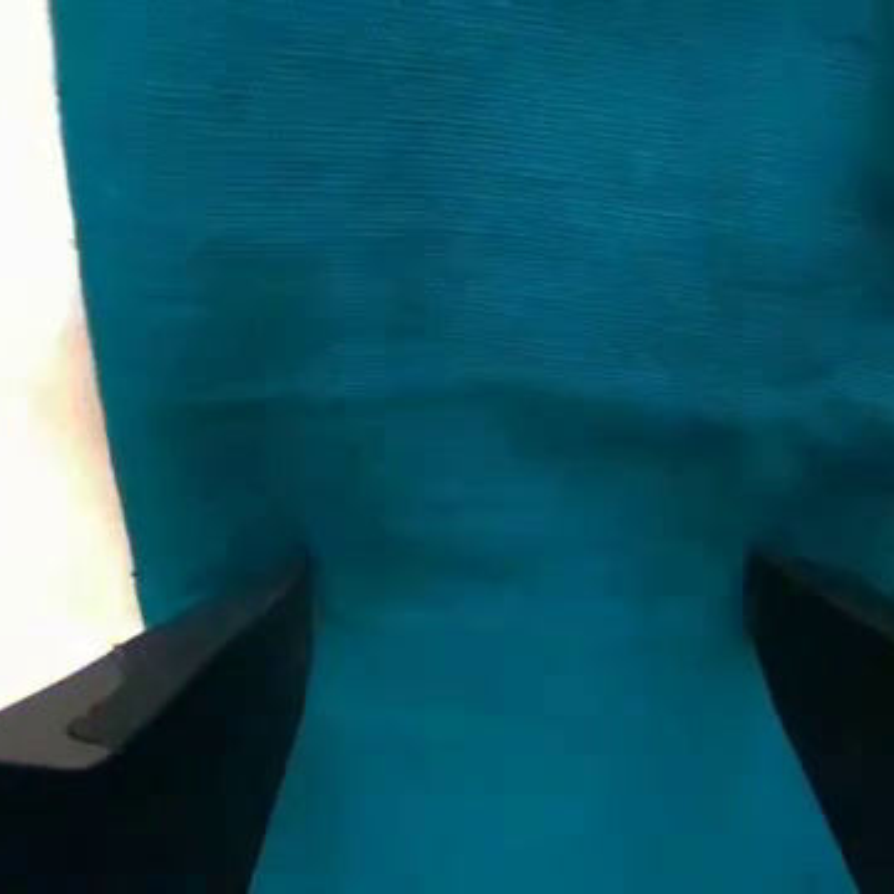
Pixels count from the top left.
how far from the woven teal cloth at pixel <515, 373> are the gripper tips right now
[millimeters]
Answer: 31
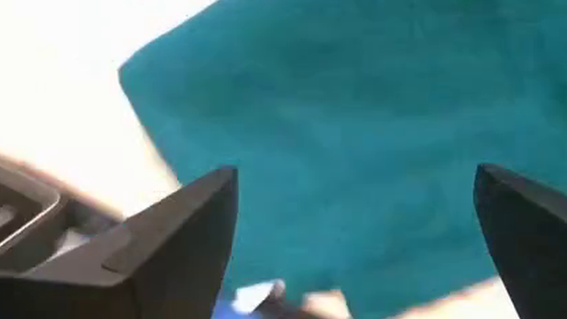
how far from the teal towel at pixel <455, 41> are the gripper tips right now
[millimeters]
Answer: 60
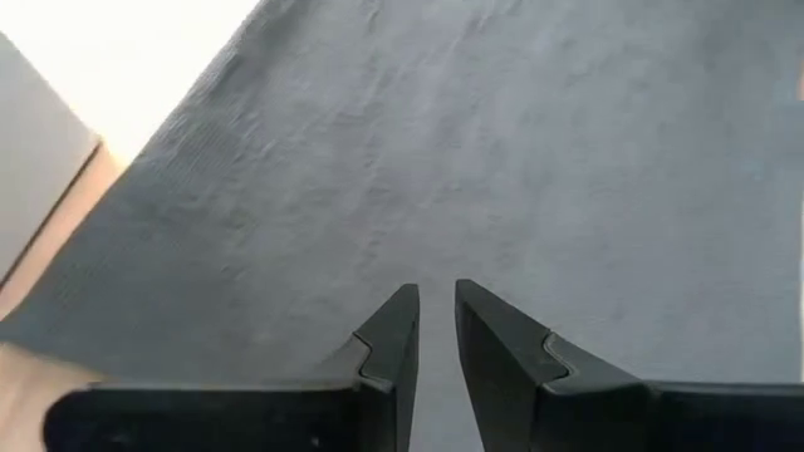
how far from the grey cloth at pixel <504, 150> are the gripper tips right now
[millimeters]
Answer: 146
